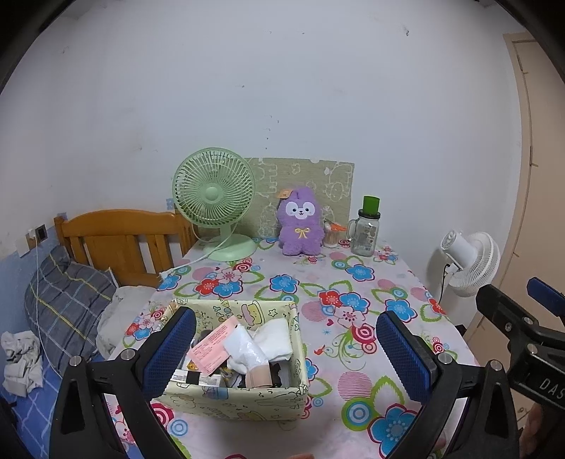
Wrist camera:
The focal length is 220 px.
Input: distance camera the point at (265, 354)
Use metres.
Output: 0.242
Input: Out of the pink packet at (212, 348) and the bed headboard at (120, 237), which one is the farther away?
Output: bed headboard
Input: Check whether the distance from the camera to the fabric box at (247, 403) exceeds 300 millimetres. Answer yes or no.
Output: no
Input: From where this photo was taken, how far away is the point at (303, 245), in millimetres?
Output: 657
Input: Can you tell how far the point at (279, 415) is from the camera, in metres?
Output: 0.210
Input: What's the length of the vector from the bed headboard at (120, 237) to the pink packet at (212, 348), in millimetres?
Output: 815
